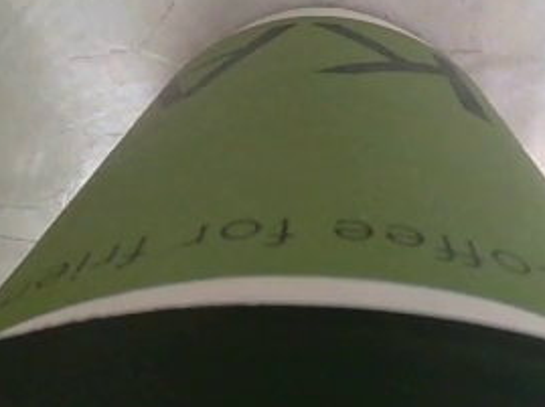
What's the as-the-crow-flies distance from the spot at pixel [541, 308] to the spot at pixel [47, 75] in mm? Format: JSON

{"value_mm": 105}

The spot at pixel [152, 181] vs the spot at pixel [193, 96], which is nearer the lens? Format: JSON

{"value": "spot at pixel [152, 181]"}

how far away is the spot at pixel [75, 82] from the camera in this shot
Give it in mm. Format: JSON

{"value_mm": 146}

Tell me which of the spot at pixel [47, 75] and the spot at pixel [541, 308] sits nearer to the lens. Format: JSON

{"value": "spot at pixel [541, 308]"}

